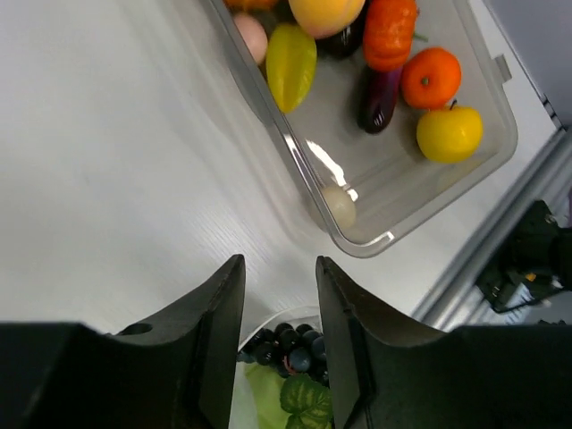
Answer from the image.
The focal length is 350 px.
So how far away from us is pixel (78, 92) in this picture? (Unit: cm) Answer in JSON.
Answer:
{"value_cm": 35}
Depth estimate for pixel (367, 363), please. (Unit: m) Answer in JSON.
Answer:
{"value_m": 0.06}
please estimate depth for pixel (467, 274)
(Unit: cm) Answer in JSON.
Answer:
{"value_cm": 53}
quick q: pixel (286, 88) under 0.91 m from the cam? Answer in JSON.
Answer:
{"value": true}
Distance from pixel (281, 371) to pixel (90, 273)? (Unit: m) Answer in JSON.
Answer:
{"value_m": 0.22}
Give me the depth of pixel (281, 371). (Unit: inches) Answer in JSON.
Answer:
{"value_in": 11}
